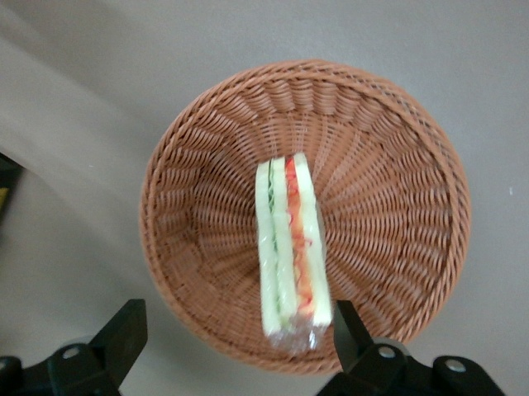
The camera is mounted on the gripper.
**Question:** how far in front of the tool tip is the basket seen at 207,148, along the approach
**Answer:** 16.2cm from the fingertips.

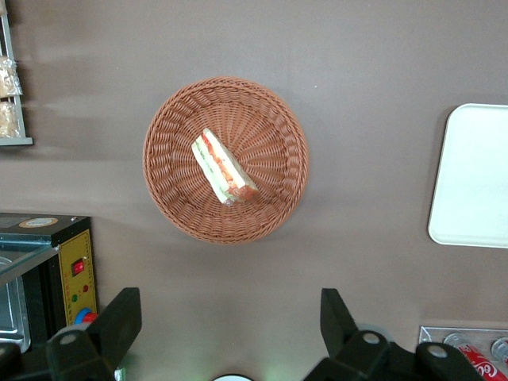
**Question:** how far in front of the tool tip is the basket seen at 259,141, along the approach
**Answer:** 42.8cm from the fingertips.

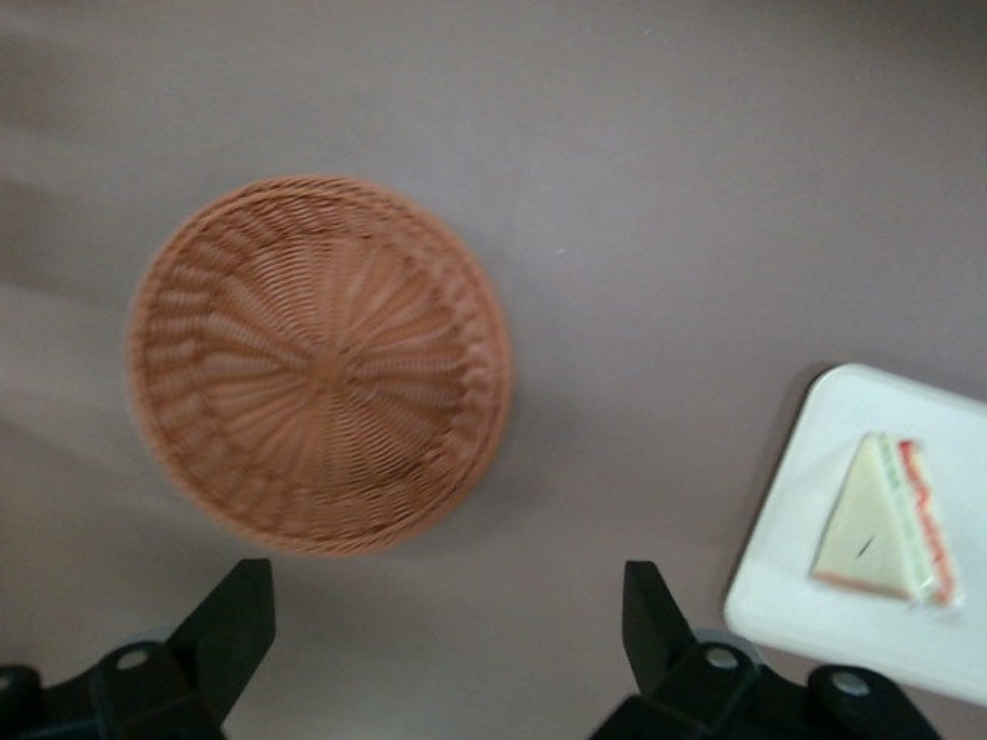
**Question:** how far in front of the tool tip is the basket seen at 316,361, along the approach
**Answer:** 34.1cm from the fingertips.

